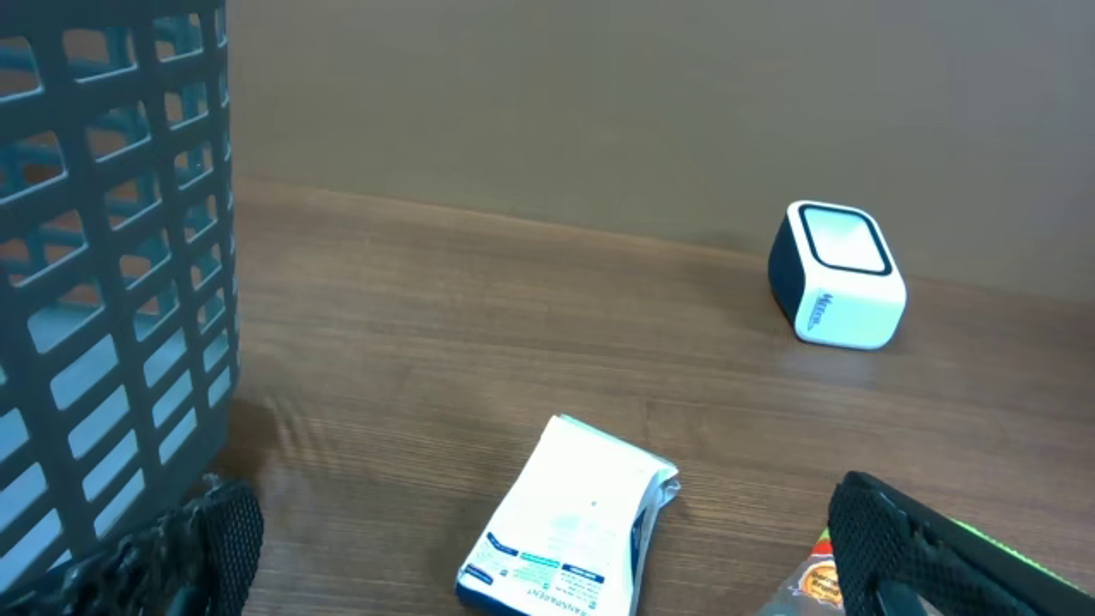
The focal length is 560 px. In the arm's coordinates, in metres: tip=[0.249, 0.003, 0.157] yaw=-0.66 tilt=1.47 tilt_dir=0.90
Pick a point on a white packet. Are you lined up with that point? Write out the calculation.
White packet: pixel (556, 558)
Going straight down, the gripper lands: below the picture
Error right in the picture: about 0.026 m
Error up in the picture: about 0.091 m
Picture right, in the arm's axes = (cos(yaw), sin(yaw)) = (cos(-0.66), sin(-0.66)) = (0.790, -0.613)
Picture up, in the arm's axes = (-sin(yaw), cos(yaw)) = (0.613, 0.790)
Move = error right * picture right + error up * picture up = 0.026 * (0.790, -0.613) + 0.091 * (0.613, 0.790) = (0.076, 0.056) m
New position = tip + move = (0.249, 0.003) + (0.076, 0.056) = (0.325, 0.059) m
Length of the move = sqrt(0.076^2 + 0.056^2) = 0.094 m
Lined up (within 0.02 m)? 0.094 >= 0.02, so no
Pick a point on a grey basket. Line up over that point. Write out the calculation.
Grey basket: pixel (120, 324)
Going straight down, the gripper lands: below the picture
Error right in the picture: about -0.141 m
Error up in the picture: about 0.094 m
Picture right, in the arm's axes = (cos(yaw), sin(yaw)) = (cos(-0.66), sin(-0.66)) = (0.790, -0.613)
Picture up, in the arm's axes = (-sin(yaw), cos(yaw)) = (0.613, 0.790)
Move = error right * picture right + error up * picture up = -0.141 * (0.790, -0.613) + 0.094 * (0.613, 0.790) = (-0.054, 0.161) m
New position = tip + move = (0.249, 0.003) + (-0.054, 0.161) = (0.195, 0.164) m
Length of the move = sqrt((-0.054)^2 + 0.161^2) = 0.170 m
Lined up before the move (within 0.02 m)? 0.170 >= 0.02, so no
